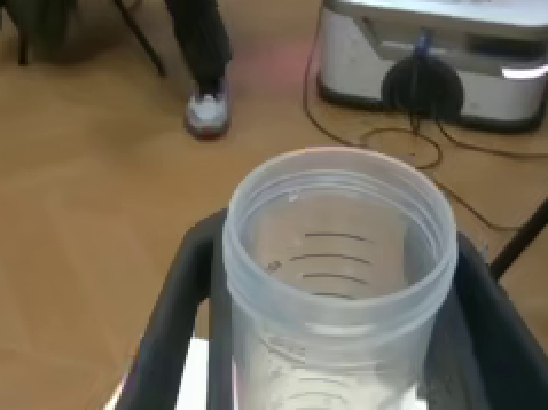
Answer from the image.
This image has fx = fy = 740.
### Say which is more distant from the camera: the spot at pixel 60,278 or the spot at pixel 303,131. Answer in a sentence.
The spot at pixel 303,131 is deeper.

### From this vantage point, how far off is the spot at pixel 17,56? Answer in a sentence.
The camera is 2.19 m from the spot at pixel 17,56.

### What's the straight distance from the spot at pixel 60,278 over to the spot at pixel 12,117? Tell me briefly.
Just about 0.65 m.

